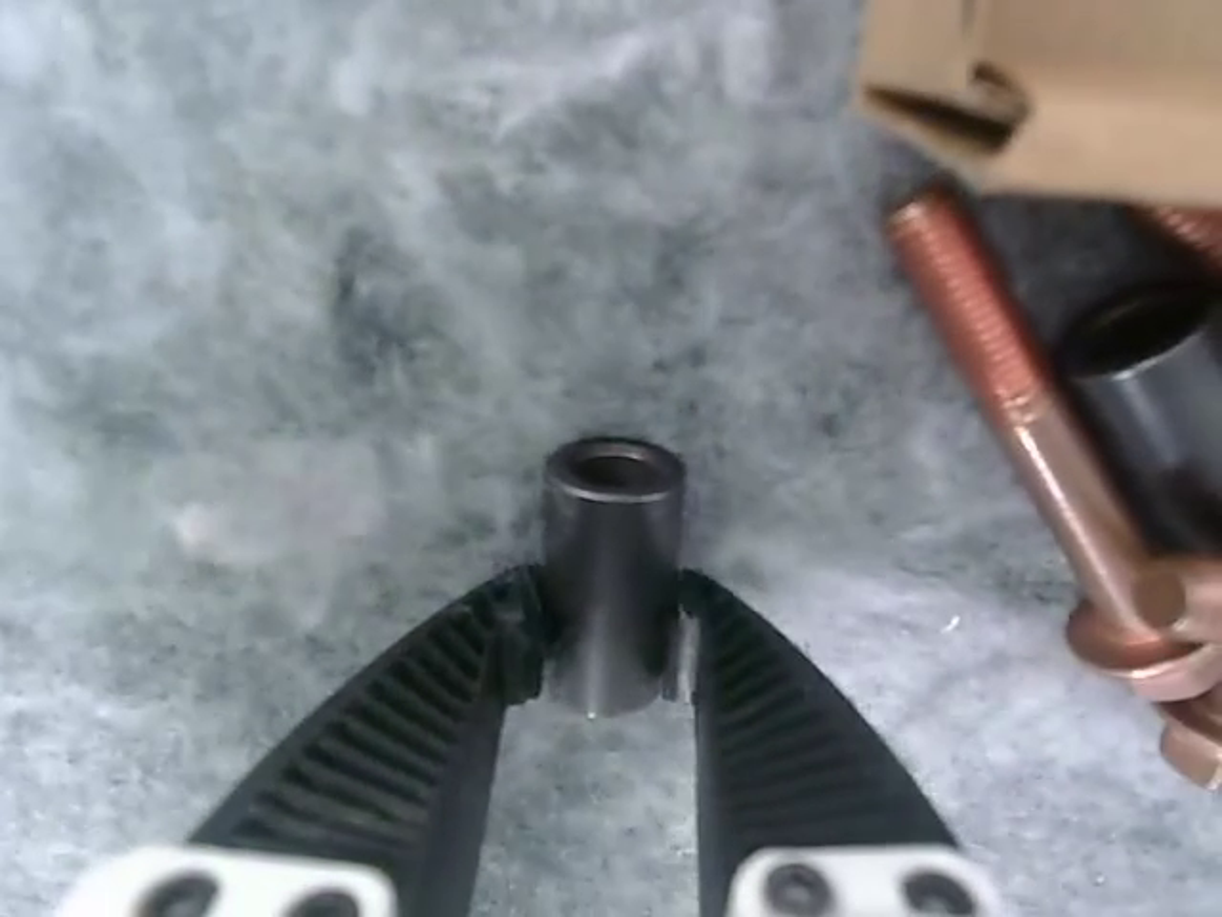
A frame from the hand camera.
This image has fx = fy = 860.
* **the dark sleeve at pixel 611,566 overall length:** 4.0 cm
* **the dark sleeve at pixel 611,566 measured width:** 1.9 cm
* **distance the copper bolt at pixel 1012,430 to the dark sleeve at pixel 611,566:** 5.4 cm
